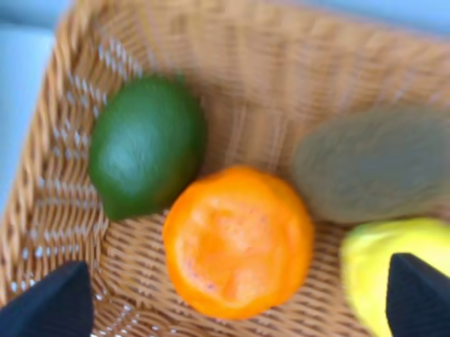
tool tip to the green fruit at pixel (x=149, y=143) along axis	4 inches
